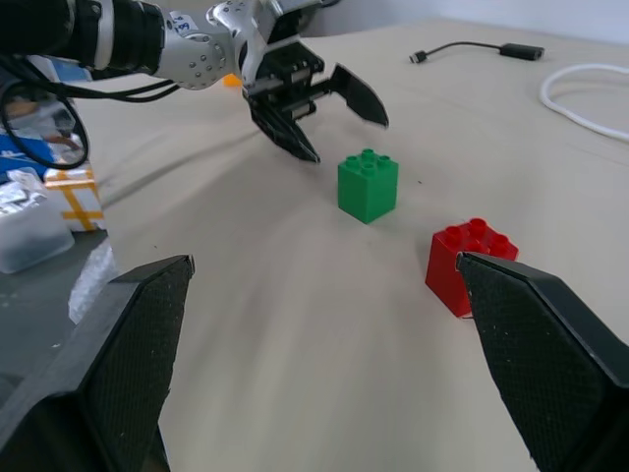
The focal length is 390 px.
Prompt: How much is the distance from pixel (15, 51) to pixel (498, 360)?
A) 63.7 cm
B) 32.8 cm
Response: B)

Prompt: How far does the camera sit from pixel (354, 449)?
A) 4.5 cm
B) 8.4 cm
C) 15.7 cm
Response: C)

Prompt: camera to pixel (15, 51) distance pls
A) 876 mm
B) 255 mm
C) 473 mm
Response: B)

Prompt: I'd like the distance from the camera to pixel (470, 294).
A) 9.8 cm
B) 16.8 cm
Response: A)

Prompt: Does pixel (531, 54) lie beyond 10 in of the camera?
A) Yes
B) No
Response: A)

